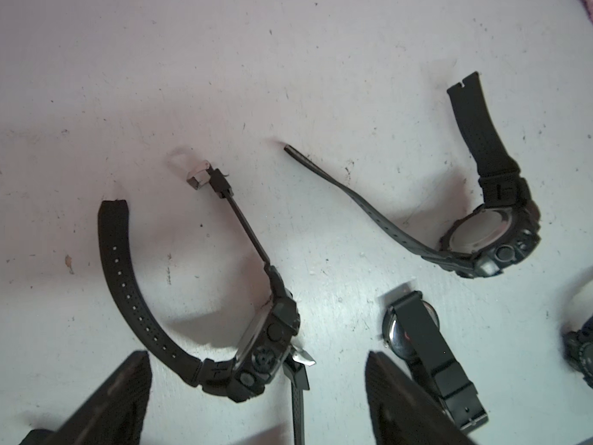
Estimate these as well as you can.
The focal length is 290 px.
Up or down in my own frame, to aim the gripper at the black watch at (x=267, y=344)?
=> down
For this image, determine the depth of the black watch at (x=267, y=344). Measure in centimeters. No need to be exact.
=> 14 centimeters
